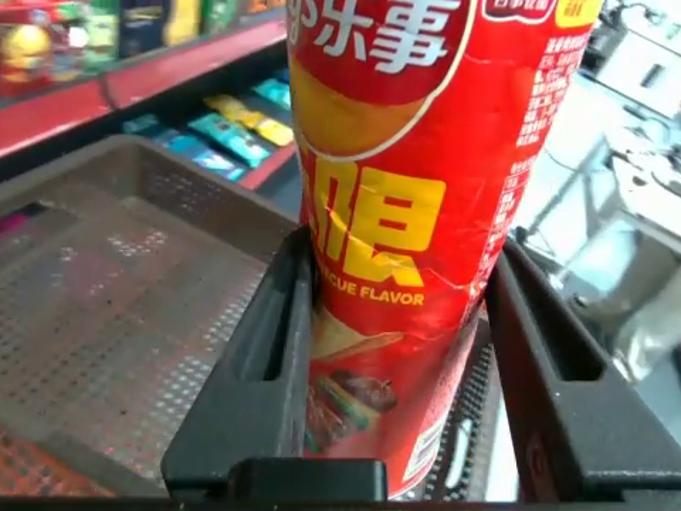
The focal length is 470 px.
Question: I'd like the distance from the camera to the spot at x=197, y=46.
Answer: Around 0.683 metres

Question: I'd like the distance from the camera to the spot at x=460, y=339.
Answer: Around 0.109 metres

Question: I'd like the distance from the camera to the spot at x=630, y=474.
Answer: Around 0.062 metres

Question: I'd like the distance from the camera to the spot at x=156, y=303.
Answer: Around 0.530 metres

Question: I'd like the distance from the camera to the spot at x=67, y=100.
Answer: Around 0.519 metres

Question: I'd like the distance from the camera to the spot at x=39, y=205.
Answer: Around 0.501 metres

